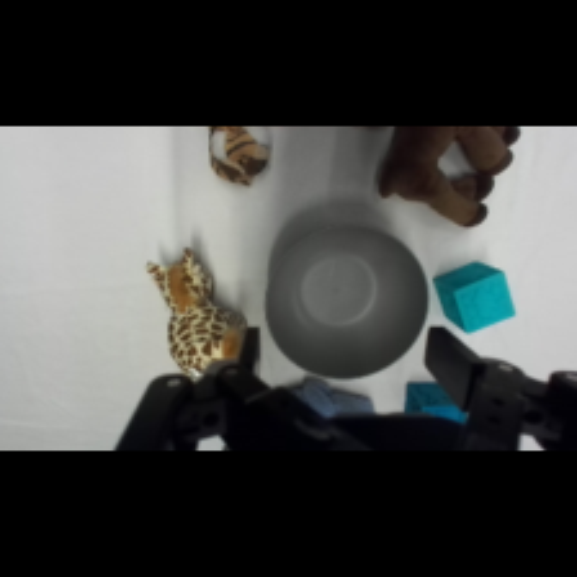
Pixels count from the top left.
- Tell me the distance from the viewpoint to the spot at column 150, row 256. Report lengths in inches.
= 15.2
- dist the spot at column 222, row 227 to the spot at column 472, row 217? Report lengths in inches.
= 11.0
- Is the spot at column 472, row 217 in front of the spot at column 166, row 403, as seen from the camera?
= no
- Find the depth of the spot at column 356, row 142. Report lengths in inches.
= 13.6
- 5.9 inches: is the spot at column 457, row 289 farther than that from the camera?
= yes
